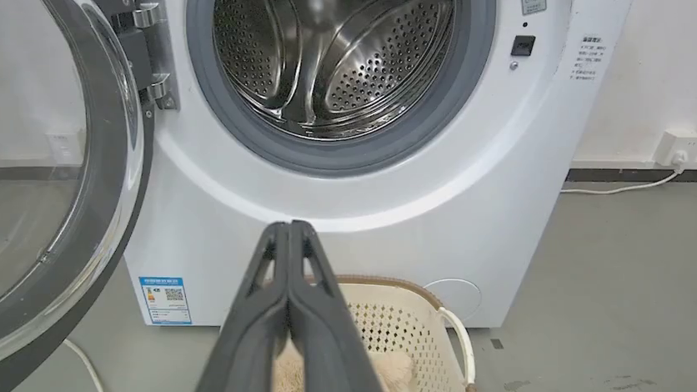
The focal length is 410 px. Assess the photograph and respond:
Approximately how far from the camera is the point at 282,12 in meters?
0.77

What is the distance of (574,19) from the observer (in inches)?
17.77

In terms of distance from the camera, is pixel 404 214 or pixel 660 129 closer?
pixel 404 214

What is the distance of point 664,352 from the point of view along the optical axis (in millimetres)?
734

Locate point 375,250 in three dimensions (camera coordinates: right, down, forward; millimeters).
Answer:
(37, 79, 596)

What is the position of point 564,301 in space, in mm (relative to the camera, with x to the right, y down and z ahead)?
(414, 205, 825)

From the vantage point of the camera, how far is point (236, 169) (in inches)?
20.80

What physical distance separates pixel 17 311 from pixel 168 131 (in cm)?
27.3

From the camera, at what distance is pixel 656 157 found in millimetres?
1204

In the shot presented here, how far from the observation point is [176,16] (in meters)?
0.43

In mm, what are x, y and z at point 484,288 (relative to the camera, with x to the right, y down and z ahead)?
(209, 145, 657)

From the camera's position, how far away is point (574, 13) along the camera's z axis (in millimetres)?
448

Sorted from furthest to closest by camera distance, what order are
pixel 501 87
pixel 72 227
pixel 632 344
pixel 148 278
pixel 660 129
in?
pixel 660 129 → pixel 632 344 → pixel 148 278 → pixel 501 87 → pixel 72 227

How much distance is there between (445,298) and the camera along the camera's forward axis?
26.00 inches

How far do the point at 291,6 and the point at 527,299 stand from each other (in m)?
0.72

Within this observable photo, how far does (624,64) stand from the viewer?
105.7 cm

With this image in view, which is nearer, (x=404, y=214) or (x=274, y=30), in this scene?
(x=404, y=214)

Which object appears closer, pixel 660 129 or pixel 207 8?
pixel 207 8

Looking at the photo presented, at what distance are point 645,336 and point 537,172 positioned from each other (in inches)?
17.92

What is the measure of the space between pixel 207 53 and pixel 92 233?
0.23 meters

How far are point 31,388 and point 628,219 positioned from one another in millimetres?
1315

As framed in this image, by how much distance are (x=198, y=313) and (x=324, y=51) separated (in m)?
0.54

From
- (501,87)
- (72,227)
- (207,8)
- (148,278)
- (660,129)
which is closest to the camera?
(72,227)
